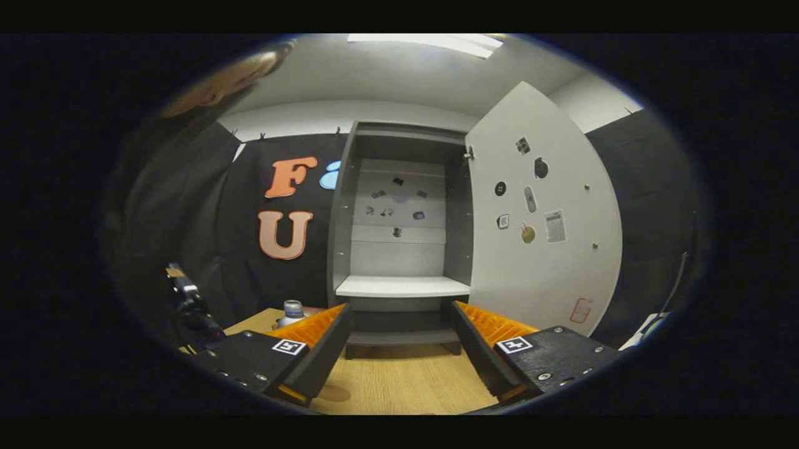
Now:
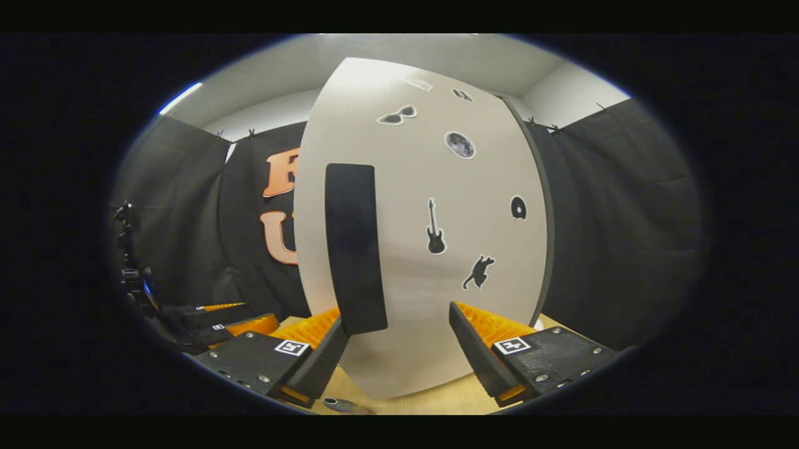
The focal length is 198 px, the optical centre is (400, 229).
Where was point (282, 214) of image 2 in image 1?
[280, 214]
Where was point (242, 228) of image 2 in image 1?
[237, 222]
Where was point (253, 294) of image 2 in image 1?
[235, 283]
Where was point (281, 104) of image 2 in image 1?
[286, 113]
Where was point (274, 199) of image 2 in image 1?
[274, 200]
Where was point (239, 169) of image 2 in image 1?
[244, 169]
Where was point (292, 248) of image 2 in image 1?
[285, 245]
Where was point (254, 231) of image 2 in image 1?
[249, 227]
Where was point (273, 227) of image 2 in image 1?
[269, 225]
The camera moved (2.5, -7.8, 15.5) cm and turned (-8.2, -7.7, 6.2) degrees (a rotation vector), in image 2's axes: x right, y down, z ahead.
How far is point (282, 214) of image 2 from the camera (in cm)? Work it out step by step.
Same point in image 1: (280, 214)
Lens distortion: too large to triangulate
Depth ≈ 78.7 cm
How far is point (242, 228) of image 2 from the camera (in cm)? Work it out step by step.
Same point in image 1: (237, 222)
Lens distortion: too large to triangulate
Depth ≈ 78.9 cm
